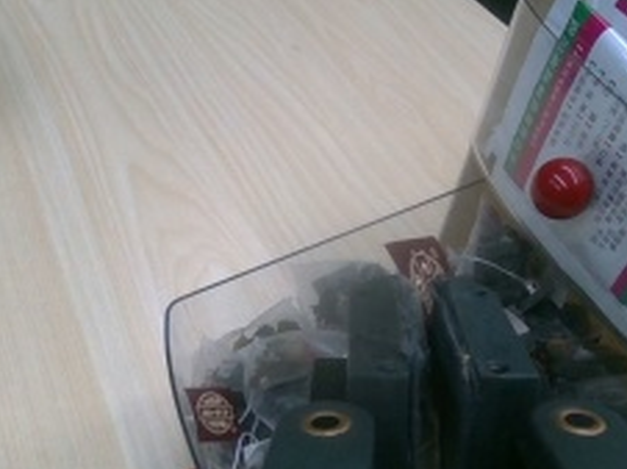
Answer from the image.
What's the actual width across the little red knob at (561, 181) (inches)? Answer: 0.6 inches
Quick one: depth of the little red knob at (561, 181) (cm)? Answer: 16.6 centimetres
